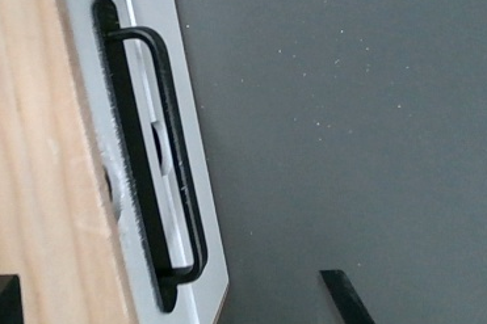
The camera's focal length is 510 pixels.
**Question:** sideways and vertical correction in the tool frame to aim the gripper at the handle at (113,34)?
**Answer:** It's 4 cm left and 10 cm up in the gripper's frame.

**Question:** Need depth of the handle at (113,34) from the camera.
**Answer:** I'd say 30 cm.

